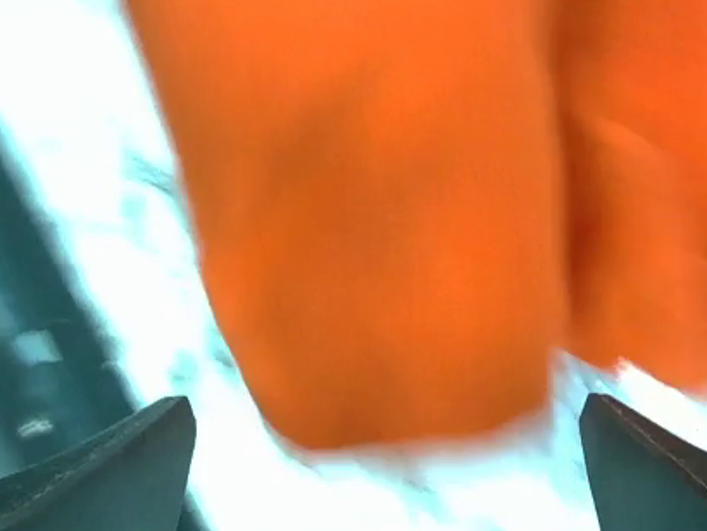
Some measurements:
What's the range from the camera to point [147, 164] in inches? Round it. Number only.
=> 10
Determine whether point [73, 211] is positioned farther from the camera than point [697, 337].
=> yes
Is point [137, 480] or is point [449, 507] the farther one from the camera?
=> point [449, 507]
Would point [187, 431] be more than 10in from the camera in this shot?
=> no
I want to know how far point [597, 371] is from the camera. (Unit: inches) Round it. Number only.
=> 7
